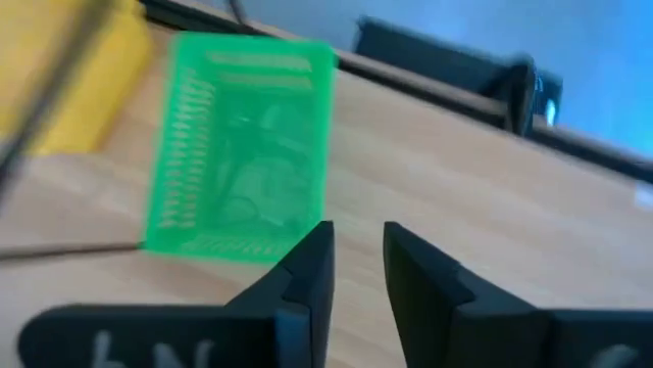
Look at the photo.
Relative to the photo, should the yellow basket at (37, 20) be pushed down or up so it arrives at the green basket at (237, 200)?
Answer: Down.
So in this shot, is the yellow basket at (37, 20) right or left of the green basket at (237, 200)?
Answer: Left.
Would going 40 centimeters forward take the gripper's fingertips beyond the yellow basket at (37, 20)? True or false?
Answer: True.
